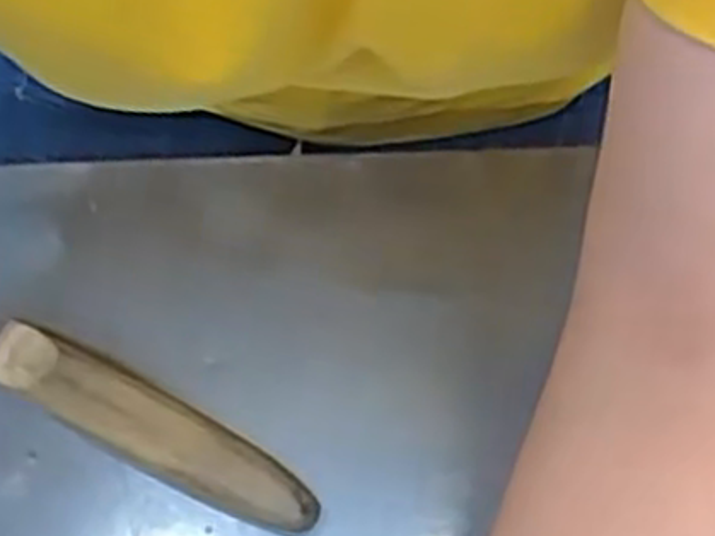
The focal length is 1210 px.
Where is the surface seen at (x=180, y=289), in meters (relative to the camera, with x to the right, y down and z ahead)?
(-0.068, 0.008, 0.461)

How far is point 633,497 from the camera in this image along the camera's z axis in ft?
0.84

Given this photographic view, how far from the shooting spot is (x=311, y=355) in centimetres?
45.3

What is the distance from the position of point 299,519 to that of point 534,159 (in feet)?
0.54

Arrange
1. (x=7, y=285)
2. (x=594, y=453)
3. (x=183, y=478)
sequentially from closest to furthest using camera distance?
1. (x=594, y=453)
2. (x=183, y=478)
3. (x=7, y=285)

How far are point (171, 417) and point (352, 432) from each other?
0.221ft

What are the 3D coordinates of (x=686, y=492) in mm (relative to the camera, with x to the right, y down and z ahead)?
(67, 46, 249)

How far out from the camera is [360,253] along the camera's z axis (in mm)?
470

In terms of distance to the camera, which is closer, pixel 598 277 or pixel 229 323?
pixel 598 277

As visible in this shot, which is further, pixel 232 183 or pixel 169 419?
pixel 232 183

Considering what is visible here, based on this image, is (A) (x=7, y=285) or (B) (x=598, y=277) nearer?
(B) (x=598, y=277)

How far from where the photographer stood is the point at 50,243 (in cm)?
47.1

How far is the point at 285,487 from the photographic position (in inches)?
16.60

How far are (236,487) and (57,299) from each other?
0.346 feet

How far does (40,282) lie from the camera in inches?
18.23

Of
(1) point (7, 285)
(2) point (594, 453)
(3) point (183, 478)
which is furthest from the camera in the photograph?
(1) point (7, 285)

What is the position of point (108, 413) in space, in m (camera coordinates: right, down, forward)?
(-0.088, 0.051, 0.423)

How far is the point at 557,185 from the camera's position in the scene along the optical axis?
0.47 meters

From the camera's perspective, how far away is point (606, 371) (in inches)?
10.47

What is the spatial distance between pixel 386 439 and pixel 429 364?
0.108 feet

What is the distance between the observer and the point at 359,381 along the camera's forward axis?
0.45 metres

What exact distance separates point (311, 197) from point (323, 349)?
64 millimetres

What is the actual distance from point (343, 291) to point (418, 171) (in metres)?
0.06
